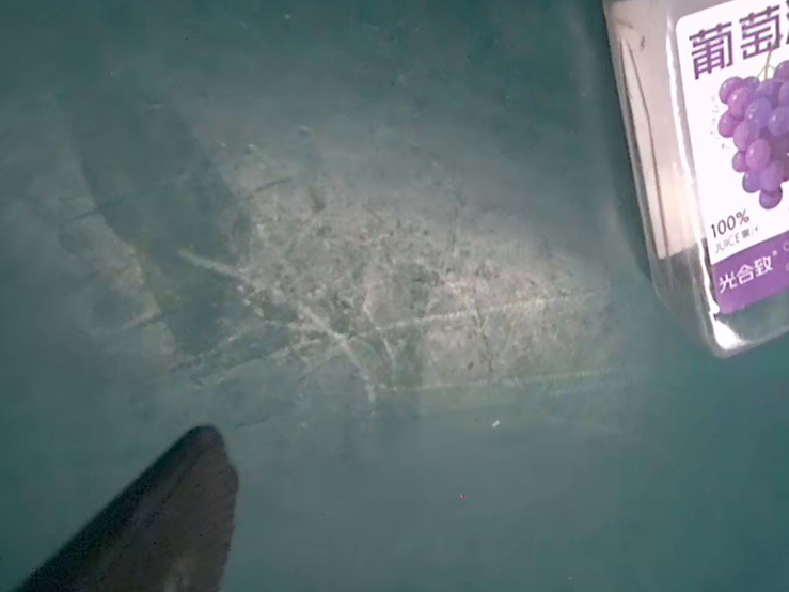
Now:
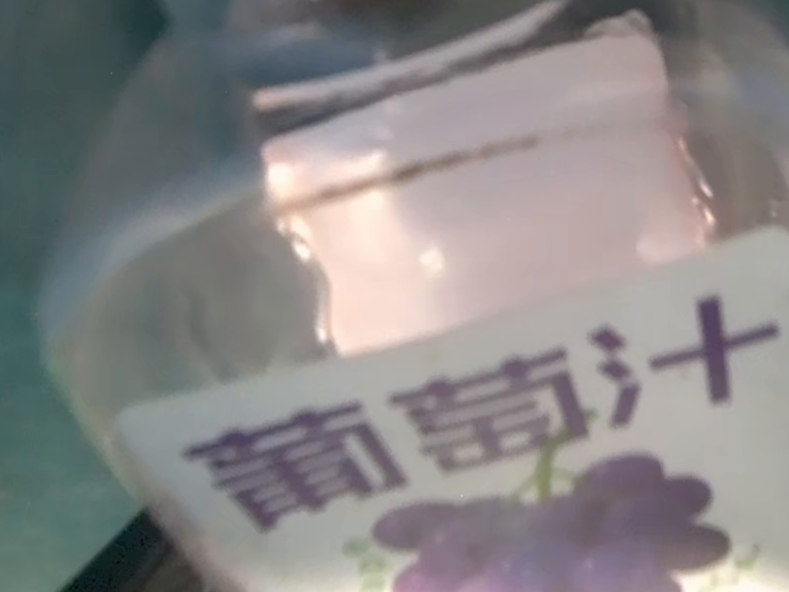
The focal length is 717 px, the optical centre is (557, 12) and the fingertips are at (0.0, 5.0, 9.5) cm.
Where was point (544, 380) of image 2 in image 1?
[773, 17]
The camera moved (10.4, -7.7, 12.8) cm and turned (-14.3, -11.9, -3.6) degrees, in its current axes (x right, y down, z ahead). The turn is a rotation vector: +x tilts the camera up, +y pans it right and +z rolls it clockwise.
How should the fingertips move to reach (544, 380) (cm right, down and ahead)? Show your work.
In image 1: (773, 17)
Lens distortion: small
With the camera's turn undone = (773, 17) rotated by (14.3, 11.9, 3.6) degrees = (964, -153)
Shift in y = -153 − 380 = -533 px
Pixels from centre = -153 − 12 = -165 px
Depth = (focal length × move down − pixels from centre × move ahead) / shift = (717 × (-7.7) − (-165) × 12.8) / (-533) = (-5520.9 − (-2112)) / (-533) = -3408.9 / (-533) = 6.4 cm
Right of the camera ≈ -0.1 cm
Down from the camera ≈ 3.1 cm
Offset = (right, down, depth) − fingertips = (-0.1, 3.1, 6.4) − (0.0, 5.0, 9.5) = (-0.1, -1.9, -3.1) cm
Between the fingers? no
